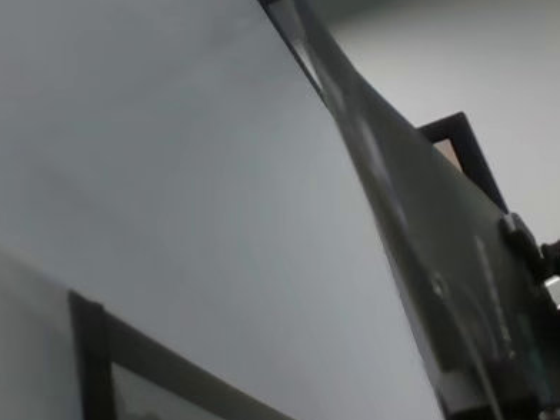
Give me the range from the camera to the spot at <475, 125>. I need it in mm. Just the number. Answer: 2178
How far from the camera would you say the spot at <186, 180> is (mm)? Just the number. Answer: 370
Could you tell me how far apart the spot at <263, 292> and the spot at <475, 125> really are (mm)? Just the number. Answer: 1850
